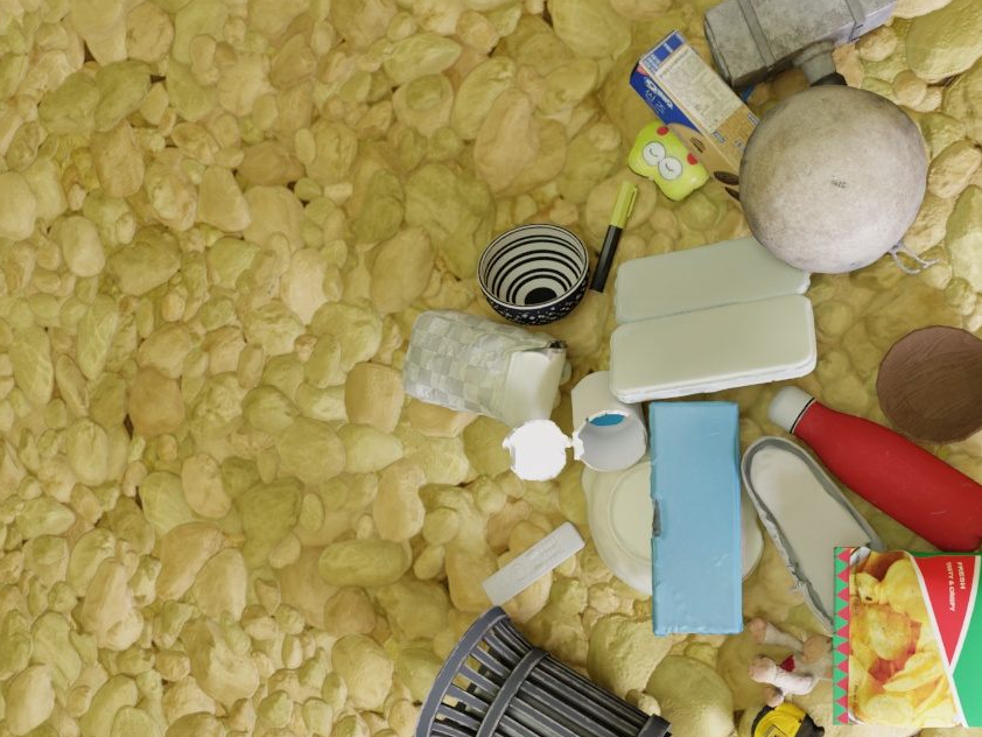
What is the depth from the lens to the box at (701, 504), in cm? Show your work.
Edges: (696, 402), (700, 634)
Real span parallel to the image plane ≈ 23.3 cm
Apparent span = √((700 − 696)² + (634 − 402)²) = 232 px
Focal length ≈ 1070 px
Distance from the camera = focal length × real span / apparent span = 1070 × 23.3 / 232 = 107.5 cm
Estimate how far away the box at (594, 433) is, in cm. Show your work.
Edges: (532, 481), (636, 404)
Real span parallel to the image plane ≈ 13.5 cm
Apparent span = √((636 − 532)² + (481 − 404)²) = 129 px
Distance from the camera = focal length × real span / apparent span = 1070 × 13.5 / 129 = 112.0 cm
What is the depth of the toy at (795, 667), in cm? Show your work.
Edges: (768, 621), (768, 705)
Real span parallel to the image plane ≈ 8.4 cm
Apparent span = 705 − 621 = 84 px
Distance from the camera = focal length × real span / apparent span = 1070 × 8.4 / 84 = 107.0 cm
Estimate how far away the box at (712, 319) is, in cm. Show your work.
Edges: (611, 336), (816, 335)
Real span parallel to the image plane ≈ 20.7 cm
Apparent span = √((816 − 611)² + (336 − 335)²) = 205 px
Distance from the camera = focal length × real span / apparent span = 1070 × 20.7 / 205 = 108.0 cm
